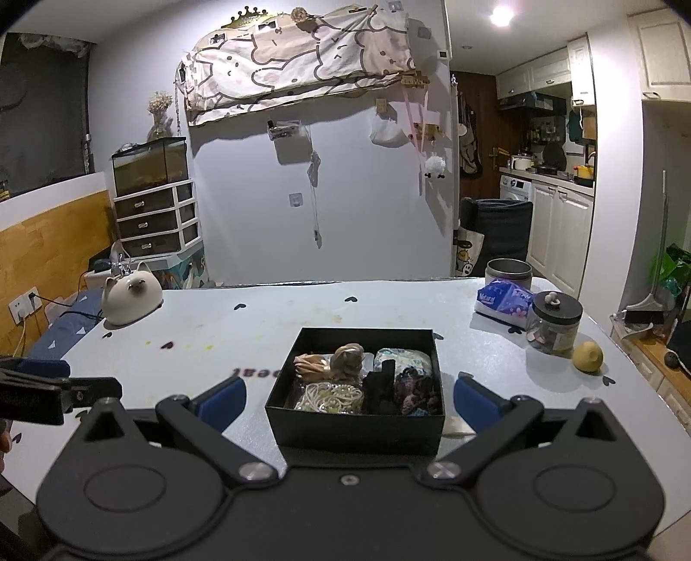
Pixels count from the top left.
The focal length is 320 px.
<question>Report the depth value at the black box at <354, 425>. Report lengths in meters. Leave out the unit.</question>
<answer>0.322</answer>
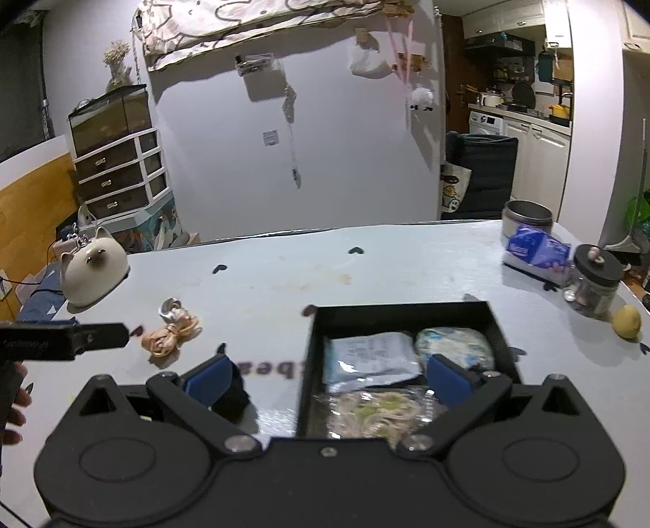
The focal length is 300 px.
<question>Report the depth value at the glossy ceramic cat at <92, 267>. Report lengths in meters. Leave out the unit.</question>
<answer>0.470</answer>
